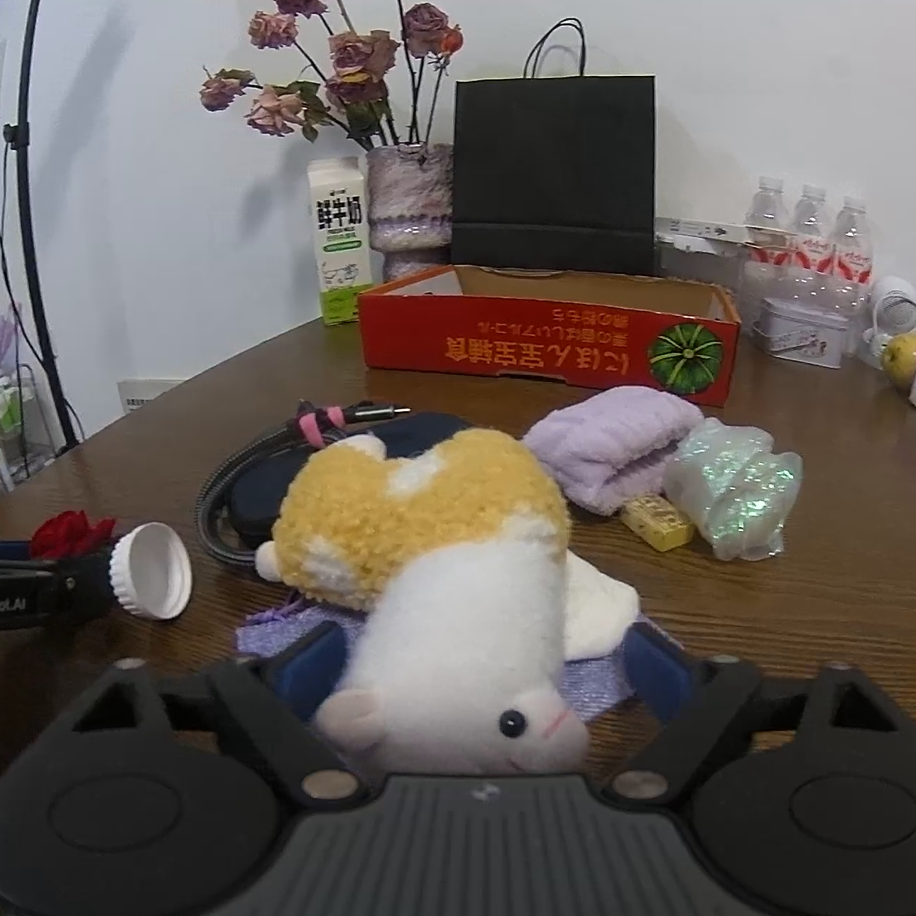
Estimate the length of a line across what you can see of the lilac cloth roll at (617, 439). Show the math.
Actual size ≈ 5.7 cm
Edge pixels: (597, 394), (643, 495)
Size in pixels = √((643 − 597)² + (495 − 394)²) = 111 px
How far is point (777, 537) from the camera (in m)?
0.22
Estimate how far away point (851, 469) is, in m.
0.30
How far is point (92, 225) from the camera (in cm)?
86.1
